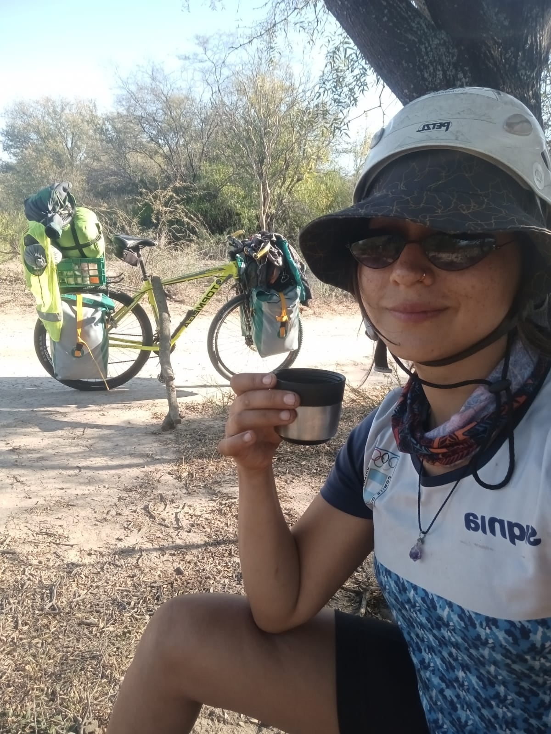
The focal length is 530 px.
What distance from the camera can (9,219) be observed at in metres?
12.3

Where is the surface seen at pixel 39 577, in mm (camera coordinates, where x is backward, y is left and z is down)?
(-2326, 1031, 919)

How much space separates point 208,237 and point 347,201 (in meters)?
4.56

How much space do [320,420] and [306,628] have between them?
523mm

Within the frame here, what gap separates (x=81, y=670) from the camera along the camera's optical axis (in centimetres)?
185

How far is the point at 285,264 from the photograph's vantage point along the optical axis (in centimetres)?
467

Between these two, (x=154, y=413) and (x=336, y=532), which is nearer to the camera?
(x=336, y=532)

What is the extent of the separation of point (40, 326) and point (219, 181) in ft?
36.0

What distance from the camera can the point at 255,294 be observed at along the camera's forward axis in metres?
4.71

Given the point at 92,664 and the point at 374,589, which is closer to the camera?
the point at 92,664

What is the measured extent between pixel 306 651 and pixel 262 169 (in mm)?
12852

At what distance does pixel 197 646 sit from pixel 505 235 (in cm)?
110

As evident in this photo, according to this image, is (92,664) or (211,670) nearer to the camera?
(211,670)

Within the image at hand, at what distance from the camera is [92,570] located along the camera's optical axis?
2.38 m

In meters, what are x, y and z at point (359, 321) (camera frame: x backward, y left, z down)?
(-8.20, -1.30, -0.70)

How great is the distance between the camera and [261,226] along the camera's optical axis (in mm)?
13242

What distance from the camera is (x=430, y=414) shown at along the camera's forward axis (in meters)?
1.19

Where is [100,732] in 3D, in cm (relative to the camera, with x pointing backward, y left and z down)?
(-165, 54, 114)

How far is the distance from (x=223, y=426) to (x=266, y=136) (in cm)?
1011

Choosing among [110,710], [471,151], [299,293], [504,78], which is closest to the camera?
[471,151]

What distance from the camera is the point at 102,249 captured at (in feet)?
15.0

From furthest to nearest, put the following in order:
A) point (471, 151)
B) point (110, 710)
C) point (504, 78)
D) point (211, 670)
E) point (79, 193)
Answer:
point (79, 193) > point (504, 78) > point (110, 710) > point (211, 670) > point (471, 151)

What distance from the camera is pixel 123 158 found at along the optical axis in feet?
61.0
